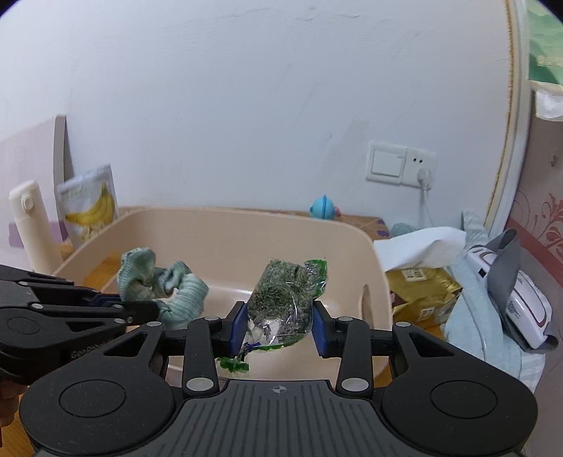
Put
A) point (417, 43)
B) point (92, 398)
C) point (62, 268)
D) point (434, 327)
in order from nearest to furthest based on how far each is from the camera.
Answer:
point (92, 398)
point (62, 268)
point (434, 327)
point (417, 43)

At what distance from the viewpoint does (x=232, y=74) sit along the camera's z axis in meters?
0.445

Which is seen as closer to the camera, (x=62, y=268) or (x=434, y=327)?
(x=62, y=268)

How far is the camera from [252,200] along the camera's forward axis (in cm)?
59.2

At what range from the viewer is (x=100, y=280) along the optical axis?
35.5cm

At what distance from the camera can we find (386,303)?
7.09 inches

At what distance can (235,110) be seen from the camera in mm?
487

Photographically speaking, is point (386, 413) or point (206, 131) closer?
point (386, 413)

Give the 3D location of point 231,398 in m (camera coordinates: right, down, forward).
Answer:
(-0.011, 0.034, 0.052)

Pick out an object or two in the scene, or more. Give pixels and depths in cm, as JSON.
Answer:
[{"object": "crinkly herb bag", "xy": [285, 299], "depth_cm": 13.4}]

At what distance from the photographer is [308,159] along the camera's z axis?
1.759ft

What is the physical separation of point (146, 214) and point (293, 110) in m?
0.356

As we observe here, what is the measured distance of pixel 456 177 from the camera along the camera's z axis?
0.526 metres

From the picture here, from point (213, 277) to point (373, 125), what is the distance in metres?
0.437

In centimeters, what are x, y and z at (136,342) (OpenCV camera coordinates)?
(-5.0, 3.3, 7.8)

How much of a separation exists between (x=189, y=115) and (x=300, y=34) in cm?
29.1

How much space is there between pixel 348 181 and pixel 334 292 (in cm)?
32.8

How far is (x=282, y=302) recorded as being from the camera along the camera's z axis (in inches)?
5.25
